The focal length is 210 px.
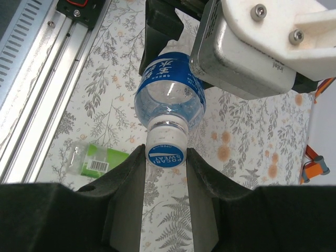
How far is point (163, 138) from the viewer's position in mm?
136

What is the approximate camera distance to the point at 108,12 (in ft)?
1.386

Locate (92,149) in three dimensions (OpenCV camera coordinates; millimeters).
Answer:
(-129, 41, 347)

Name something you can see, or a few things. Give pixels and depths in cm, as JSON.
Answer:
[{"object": "green bottle", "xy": [102, 160], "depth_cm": 34.8}, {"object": "cap", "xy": [166, 151], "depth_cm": 13.7}]

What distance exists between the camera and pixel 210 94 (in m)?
0.525

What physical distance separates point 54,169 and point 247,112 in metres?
0.485

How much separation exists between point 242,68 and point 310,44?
0.030 m

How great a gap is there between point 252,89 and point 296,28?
0.094 ft

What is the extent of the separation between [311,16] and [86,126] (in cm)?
38.1

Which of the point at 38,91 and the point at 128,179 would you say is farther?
the point at 38,91

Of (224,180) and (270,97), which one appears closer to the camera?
(224,180)

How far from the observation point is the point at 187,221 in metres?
0.478

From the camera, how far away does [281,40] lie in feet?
0.258

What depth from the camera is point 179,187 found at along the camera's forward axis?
47.4 centimetres

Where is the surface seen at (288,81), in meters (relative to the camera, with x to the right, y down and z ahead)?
(0.049, -0.018, 0.085)

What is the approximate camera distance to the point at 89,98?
15.70 inches

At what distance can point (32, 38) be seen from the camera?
14.25 inches

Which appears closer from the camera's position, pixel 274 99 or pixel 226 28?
pixel 226 28
